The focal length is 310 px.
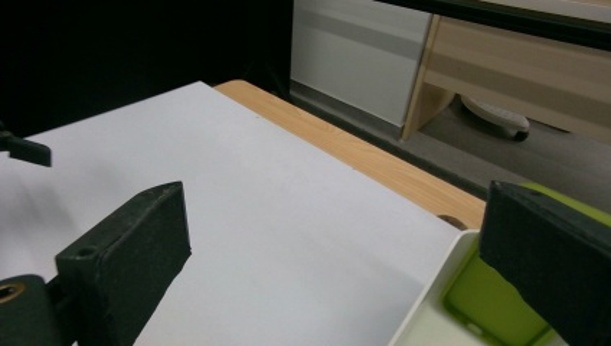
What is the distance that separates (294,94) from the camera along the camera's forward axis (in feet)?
6.266

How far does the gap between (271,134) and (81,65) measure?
2.520 ft

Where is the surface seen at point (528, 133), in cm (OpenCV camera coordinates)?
(117.5, -21.2, 162.7)

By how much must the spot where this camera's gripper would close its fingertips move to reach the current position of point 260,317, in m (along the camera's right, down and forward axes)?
(-0.050, 0.125, 0.175)

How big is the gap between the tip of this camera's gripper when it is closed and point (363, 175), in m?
0.341

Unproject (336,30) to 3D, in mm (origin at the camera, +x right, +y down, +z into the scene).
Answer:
(161, -709, 1548)

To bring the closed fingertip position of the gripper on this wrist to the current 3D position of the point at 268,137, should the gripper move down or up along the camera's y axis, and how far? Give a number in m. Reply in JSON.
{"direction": "up", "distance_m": 0.067}

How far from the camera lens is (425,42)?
4.265 feet

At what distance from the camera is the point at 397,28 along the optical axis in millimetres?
1347

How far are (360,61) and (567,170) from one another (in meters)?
1.107

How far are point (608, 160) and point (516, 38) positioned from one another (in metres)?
0.956

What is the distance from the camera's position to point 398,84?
4.819 feet

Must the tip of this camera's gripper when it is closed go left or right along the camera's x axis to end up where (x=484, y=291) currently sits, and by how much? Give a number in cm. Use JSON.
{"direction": "right", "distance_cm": 14.3}

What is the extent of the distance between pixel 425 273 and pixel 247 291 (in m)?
0.186

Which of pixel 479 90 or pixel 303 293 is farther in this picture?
pixel 479 90

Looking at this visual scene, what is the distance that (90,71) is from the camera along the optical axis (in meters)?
0.941

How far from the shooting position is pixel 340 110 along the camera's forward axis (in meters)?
1.768

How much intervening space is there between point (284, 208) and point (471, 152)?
1460 millimetres

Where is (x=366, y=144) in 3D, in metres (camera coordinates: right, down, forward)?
(0.108, -0.050, 0.539)

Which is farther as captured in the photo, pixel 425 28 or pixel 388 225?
pixel 425 28

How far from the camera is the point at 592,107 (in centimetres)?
104.7

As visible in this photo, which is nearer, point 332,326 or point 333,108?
point 332,326

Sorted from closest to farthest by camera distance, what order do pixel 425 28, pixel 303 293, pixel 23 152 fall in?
pixel 303 293
pixel 23 152
pixel 425 28

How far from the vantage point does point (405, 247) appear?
353 mm

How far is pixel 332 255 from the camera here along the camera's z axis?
1.122ft

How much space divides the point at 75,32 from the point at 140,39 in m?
0.181

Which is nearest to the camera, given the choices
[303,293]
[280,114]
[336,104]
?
[303,293]
